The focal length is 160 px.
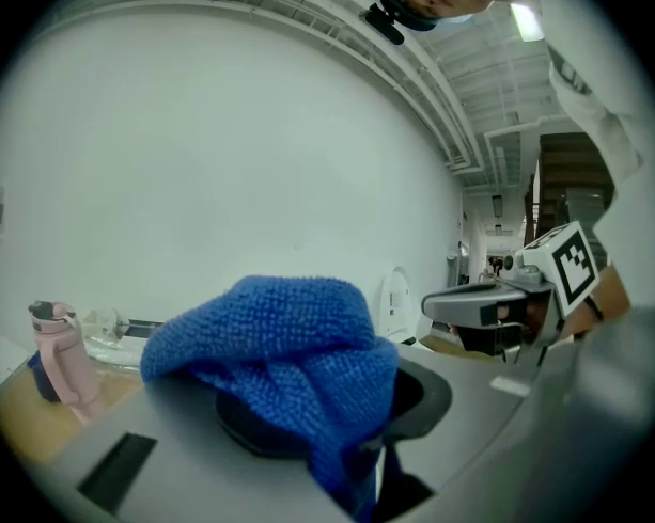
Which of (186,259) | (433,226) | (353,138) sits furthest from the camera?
(433,226)

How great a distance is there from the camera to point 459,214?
2.25 m

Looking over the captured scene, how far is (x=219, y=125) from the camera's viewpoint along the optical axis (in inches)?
18.52

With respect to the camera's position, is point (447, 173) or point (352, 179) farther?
point (447, 173)

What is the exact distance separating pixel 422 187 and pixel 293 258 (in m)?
1.47

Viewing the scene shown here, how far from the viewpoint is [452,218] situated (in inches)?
77.80

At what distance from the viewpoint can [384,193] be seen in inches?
40.87

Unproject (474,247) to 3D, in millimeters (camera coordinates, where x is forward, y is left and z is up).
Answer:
(3236, -3720, 352)

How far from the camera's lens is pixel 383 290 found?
0.97 m

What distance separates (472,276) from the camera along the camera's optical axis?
10.870ft

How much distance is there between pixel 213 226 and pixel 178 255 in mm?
167

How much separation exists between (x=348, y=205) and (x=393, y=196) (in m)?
0.47

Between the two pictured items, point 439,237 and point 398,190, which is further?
point 439,237

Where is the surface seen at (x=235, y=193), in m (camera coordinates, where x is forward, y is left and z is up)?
(0.557, 0.363, 0.268)

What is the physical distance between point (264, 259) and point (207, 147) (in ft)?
1.71

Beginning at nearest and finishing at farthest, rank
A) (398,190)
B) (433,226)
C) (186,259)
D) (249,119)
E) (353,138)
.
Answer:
(186,259) → (249,119) → (353,138) → (398,190) → (433,226)

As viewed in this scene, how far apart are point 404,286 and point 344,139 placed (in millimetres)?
1077

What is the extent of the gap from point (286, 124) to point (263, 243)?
1.977 ft

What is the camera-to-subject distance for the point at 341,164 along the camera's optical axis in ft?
2.71

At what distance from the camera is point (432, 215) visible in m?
1.52

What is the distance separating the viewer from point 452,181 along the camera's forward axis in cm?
200.8

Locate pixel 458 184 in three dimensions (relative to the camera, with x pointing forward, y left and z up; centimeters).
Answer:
(224.8, -235.5, 137.9)

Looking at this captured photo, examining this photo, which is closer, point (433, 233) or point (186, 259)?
point (186, 259)
